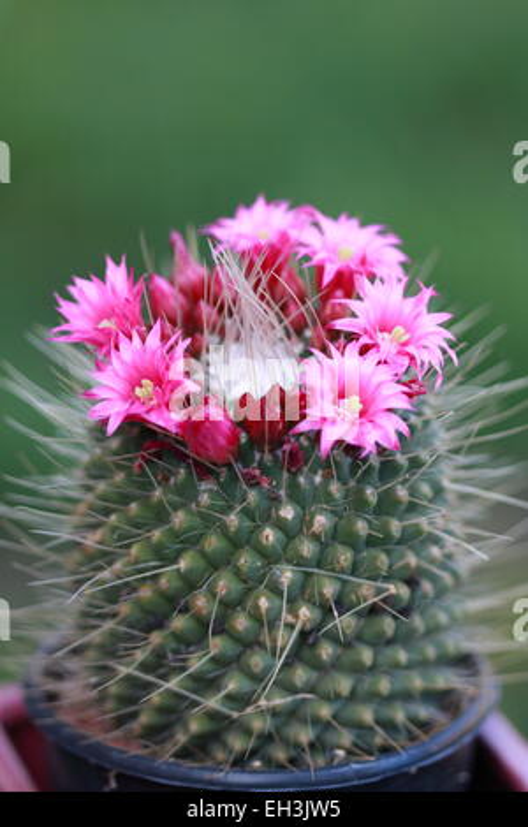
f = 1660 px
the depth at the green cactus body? 0.280 m
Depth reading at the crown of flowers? 0.293 m
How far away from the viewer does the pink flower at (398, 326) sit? 0.284 m
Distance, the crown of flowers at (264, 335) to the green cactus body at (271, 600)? 0.047 m
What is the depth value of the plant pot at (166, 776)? 0.290 m
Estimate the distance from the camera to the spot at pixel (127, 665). 0.298 m
